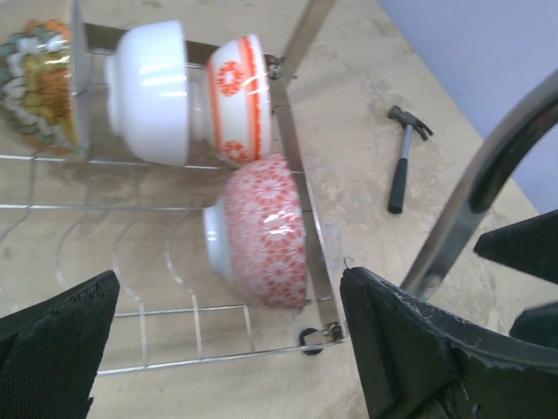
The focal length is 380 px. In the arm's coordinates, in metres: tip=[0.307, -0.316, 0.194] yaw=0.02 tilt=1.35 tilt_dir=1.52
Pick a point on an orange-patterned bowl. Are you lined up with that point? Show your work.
Orange-patterned bowl: pixel (28, 57)
Spot straight below the gripper: (173, 349)
Error right in the picture ≈ -0.118 m
Error up in the picture ≈ 0.136 m
Picture right, in the arm's axes = (cos(yaw), sin(yaw)) = (cos(0.02), sin(0.02)) = (1.000, 0.020)
Picture up, in the arm's axes = (-sin(yaw), cos(yaw)) = (-0.020, 1.000)
Move = error right × picture right + error up × picture up = -0.118 × (1.000, 0.020) + 0.136 × (-0.020, 1.000) = (-0.121, 0.134) m
New position = tip + move = (0.307, -0.316) + (-0.121, 0.134) = (0.186, -0.182) m
Distance to move = √((-0.121)² + 0.134²) = 0.181 m
Lined up (within 0.02 m)? 0.181 ≥ 0.02, so no
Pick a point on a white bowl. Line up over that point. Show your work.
White bowl: pixel (146, 70)
Spot straight below the gripper: (173, 349)
Error right in the picture ≈ -0.052 m
Error up in the picture ≈ 0.153 m
Picture right, in the arm's axes = (cos(yaw), sin(yaw)) = (cos(0.02), sin(0.02)) = (1.000, 0.020)
Picture up, in the arm's axes = (-sin(yaw), cos(yaw)) = (-0.020, 1.000)
Move = error right × picture right + error up × picture up = -0.052 × (1.000, 0.020) + 0.153 × (-0.020, 1.000) = (-0.055, 0.152) m
New position = tip + move = (0.307, -0.316) + (-0.055, 0.152) = (0.252, -0.164) m
Distance to move = √((-0.055)² + 0.152²) = 0.162 m
Already lined up (within 0.02 m)? 0.162 ≥ 0.02, so no
